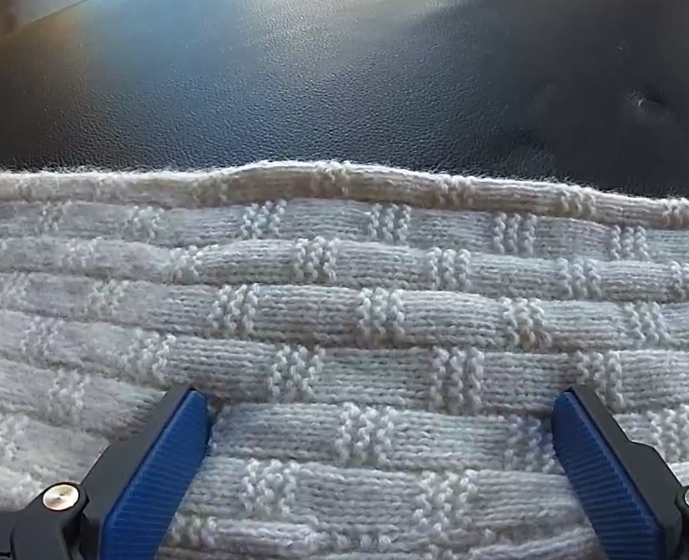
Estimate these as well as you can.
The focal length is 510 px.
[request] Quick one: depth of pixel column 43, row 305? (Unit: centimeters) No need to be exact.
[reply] 15 cm
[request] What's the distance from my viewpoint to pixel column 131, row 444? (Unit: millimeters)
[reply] 95 mm
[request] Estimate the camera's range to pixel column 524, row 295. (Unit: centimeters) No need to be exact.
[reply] 14 cm
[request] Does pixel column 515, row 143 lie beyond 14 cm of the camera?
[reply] yes
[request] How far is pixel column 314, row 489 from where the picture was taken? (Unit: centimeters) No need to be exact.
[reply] 11 cm
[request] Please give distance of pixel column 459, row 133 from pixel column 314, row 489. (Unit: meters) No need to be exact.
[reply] 0.14 m
